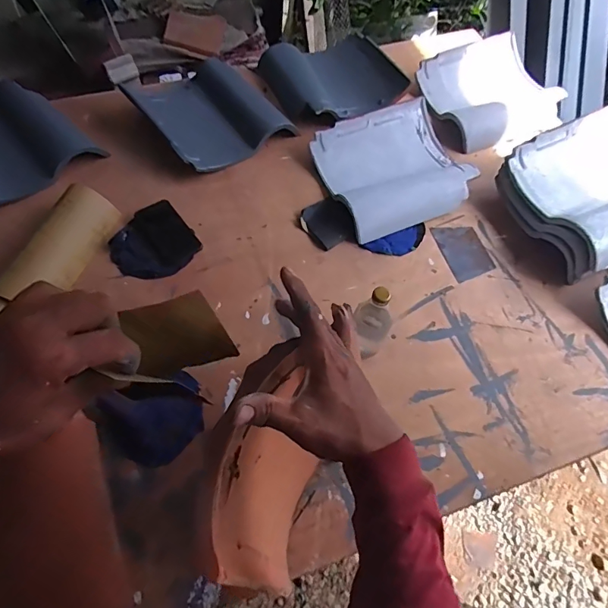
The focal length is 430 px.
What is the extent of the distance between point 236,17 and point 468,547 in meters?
1.969

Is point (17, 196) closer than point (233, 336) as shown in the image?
No

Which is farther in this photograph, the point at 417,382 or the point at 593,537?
the point at 593,537

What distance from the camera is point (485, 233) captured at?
0.937 m

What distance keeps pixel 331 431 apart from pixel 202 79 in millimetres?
1049

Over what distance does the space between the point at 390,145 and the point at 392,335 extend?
50.6cm

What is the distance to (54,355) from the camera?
25.6 centimetres

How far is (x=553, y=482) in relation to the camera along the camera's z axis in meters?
1.403

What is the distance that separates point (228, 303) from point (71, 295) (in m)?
0.514

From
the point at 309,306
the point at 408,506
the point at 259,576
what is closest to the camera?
the point at 408,506

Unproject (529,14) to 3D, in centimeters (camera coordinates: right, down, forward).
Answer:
(82.5, -106.0, 155.4)

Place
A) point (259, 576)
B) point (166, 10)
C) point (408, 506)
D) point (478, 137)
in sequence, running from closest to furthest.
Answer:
point (408, 506) < point (259, 576) < point (478, 137) < point (166, 10)

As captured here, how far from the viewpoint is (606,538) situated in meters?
1.318

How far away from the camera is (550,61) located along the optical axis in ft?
5.201

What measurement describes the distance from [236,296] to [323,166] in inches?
15.91

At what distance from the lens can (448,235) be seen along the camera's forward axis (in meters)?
0.932

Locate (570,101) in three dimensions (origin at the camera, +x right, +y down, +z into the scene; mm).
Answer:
(1060, -804, 1691)

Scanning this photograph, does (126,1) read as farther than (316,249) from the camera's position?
Yes

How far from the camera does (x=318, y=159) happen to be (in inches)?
39.41

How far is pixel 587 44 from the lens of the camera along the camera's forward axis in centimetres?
162.3

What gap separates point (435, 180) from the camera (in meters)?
0.945

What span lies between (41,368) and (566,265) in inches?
37.48

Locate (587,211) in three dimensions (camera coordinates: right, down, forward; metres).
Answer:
(0.574, -0.188, 0.859)
